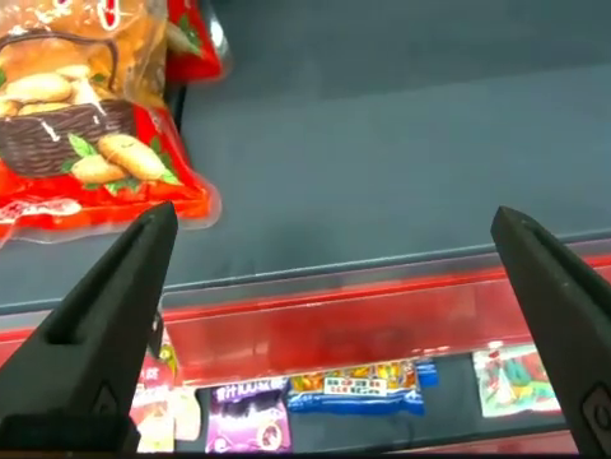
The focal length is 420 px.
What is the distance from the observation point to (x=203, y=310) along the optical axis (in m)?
0.18

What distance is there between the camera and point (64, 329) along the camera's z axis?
0.261 feet

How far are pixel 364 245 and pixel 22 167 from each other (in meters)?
0.15

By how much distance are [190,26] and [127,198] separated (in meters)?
0.12

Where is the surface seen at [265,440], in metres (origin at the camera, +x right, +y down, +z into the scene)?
(-0.048, 0.251, 0.490)

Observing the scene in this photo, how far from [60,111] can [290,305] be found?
4.96 inches

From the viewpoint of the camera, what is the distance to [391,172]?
213mm

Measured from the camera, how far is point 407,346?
0.18 metres

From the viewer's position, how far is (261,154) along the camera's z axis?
0.755 ft

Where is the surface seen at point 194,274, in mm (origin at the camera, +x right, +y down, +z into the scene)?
(-49, 20, 185)

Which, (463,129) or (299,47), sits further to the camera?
(299,47)

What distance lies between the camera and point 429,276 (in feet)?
0.58

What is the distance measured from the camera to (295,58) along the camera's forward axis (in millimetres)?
289

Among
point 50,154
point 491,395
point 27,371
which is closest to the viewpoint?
point 27,371

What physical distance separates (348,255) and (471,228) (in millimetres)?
57

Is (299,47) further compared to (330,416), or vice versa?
(330,416)

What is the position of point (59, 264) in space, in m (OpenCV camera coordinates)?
(-0.115, 0.016, 0.194)

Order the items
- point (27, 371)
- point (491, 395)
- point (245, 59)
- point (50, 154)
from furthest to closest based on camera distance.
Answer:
point (491, 395) > point (245, 59) > point (50, 154) > point (27, 371)

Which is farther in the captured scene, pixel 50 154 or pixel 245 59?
pixel 245 59

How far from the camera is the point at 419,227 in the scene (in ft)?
0.62

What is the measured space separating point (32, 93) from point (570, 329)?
205mm

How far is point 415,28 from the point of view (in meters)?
0.30

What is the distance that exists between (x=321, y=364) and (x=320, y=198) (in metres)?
0.08
